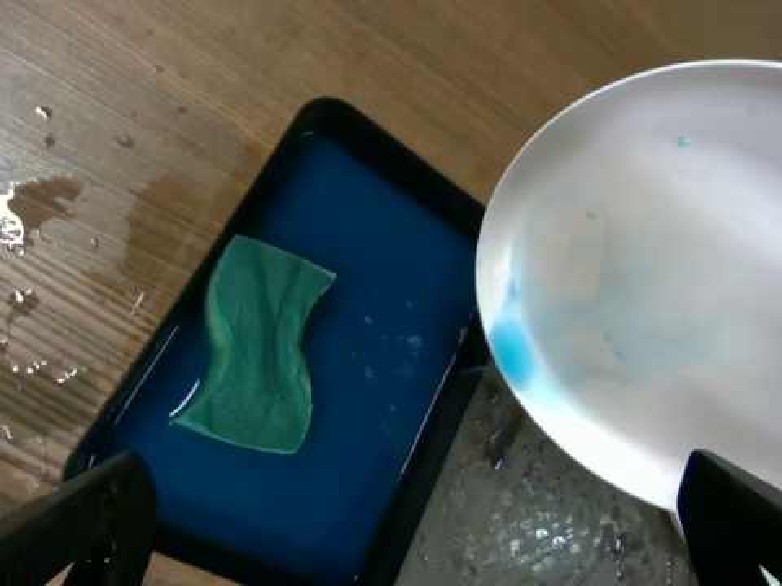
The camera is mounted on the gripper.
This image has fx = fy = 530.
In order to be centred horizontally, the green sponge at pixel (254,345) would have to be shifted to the right.
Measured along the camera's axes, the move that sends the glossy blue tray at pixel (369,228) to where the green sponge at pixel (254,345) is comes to 2.3 inches to the left, 2.9 inches down and 2.7 inches back.
